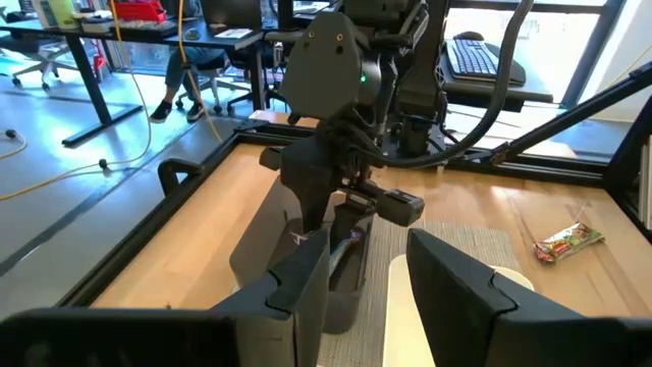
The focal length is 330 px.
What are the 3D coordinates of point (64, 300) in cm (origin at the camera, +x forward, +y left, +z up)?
(35.6, 28.9, -12.4)

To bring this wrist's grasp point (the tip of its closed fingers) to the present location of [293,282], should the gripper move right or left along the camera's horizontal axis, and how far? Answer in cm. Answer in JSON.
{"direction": "left", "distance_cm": 1.7}

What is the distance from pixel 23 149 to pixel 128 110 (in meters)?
0.77

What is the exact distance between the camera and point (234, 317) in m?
0.03

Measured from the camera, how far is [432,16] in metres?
0.50

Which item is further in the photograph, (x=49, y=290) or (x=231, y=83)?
(x=231, y=83)

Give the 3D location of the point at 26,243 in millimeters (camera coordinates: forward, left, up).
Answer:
(1565, 1449, -272)

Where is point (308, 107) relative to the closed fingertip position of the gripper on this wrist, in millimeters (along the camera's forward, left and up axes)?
(141, 26, 79)

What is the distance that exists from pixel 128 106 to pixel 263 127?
8.955ft

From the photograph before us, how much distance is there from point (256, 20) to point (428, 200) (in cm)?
188.1

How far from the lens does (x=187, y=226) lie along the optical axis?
19.21 inches

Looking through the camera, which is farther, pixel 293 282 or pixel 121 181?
pixel 121 181

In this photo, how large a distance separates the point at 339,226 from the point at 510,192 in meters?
0.40

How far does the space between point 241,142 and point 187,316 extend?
0.70 metres

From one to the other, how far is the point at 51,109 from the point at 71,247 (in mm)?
1966

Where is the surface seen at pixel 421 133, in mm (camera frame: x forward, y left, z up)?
(617, -173, 100)

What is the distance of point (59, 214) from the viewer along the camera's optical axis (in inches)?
68.32

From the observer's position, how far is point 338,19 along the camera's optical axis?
0.24m

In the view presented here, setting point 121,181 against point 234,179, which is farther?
point 121,181

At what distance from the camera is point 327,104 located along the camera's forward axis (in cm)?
24.4

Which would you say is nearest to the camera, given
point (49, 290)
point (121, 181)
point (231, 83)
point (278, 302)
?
point (278, 302)

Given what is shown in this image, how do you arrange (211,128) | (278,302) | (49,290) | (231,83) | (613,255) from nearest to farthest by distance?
(278,302)
(613,255)
(49,290)
(211,128)
(231,83)

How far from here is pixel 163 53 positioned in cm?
322.4

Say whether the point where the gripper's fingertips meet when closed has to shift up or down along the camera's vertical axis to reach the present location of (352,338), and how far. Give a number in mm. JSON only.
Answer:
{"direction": "down", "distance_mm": 144}

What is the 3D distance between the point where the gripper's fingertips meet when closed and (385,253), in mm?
361

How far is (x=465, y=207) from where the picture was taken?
548 mm

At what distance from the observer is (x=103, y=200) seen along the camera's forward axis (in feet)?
6.07
